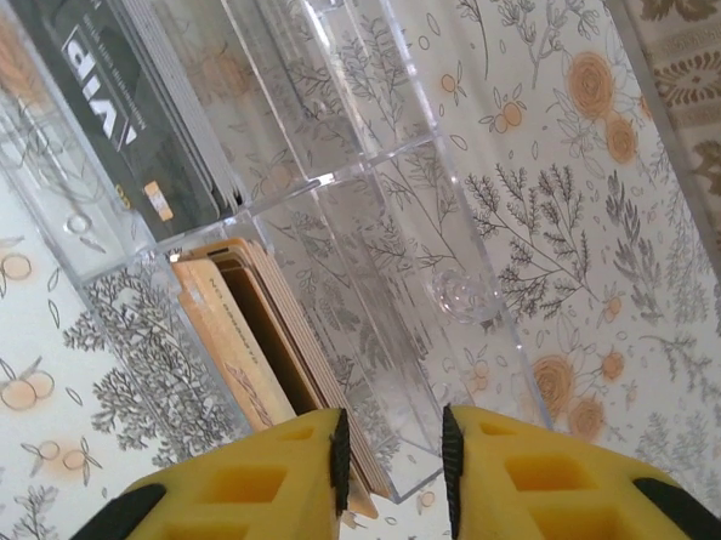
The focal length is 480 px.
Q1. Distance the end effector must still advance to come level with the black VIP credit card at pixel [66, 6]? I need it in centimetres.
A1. 6.2 centimetres

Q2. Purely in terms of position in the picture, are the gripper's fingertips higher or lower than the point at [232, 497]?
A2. higher

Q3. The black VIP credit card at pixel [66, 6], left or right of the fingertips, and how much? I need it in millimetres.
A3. 82 millimetres left

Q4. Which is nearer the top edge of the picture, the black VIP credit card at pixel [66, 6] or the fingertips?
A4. the black VIP credit card at pixel [66, 6]

